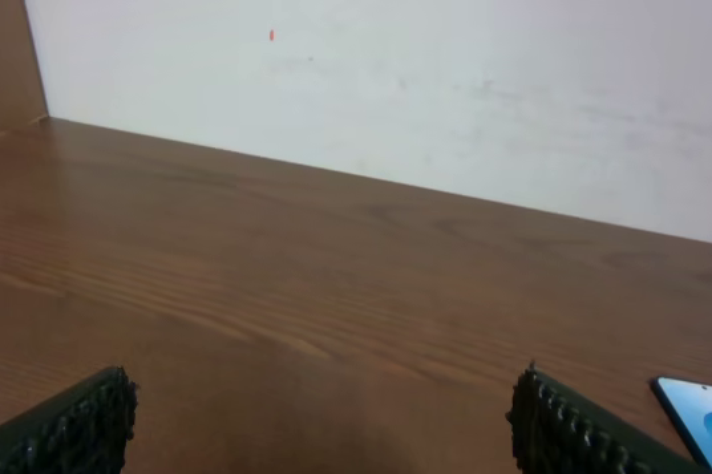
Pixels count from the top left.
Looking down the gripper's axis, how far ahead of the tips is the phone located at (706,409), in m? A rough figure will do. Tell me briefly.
Approximately 0.16 m.
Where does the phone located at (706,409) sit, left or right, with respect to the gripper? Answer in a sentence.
The answer is right.
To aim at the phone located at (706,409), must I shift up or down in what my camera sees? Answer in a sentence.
The gripper should go down.
